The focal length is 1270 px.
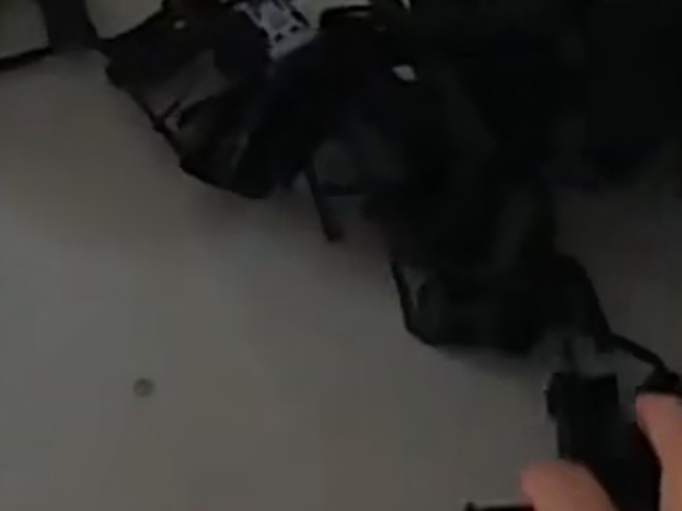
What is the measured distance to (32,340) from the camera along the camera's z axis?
1.353 ft

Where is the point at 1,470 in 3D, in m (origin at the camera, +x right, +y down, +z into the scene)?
(-0.107, 0.068, 0.393)

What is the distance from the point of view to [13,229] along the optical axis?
0.426m

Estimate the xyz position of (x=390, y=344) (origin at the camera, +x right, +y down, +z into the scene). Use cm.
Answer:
(1.6, 3.0, 43.7)

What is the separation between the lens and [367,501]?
1.335 feet

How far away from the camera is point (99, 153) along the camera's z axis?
1.469 ft

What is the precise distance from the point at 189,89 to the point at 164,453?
0.446 ft

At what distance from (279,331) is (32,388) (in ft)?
0.280

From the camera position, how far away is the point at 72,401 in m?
0.407

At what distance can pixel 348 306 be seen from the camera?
44.1 cm

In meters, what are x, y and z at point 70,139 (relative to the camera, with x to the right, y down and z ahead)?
(-0.097, -0.042, 0.449)

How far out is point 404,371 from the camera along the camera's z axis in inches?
17.04

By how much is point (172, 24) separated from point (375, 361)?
5.63 inches

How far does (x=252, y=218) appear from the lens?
1.466 feet

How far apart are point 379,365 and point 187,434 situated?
7.0cm

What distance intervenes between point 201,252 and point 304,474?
8.5 cm

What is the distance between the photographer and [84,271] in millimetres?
426
